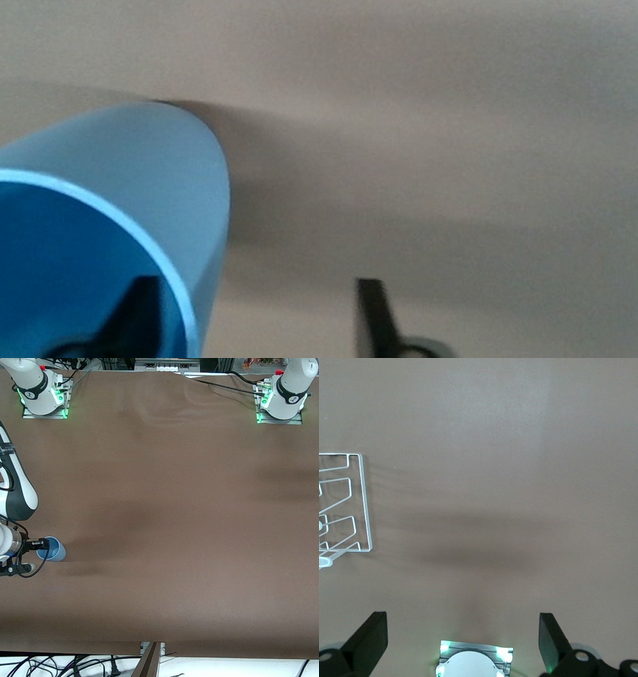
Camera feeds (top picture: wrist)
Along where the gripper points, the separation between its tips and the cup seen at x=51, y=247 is 22 millimeters.
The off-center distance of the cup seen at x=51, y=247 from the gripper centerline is 71 millimeters left.
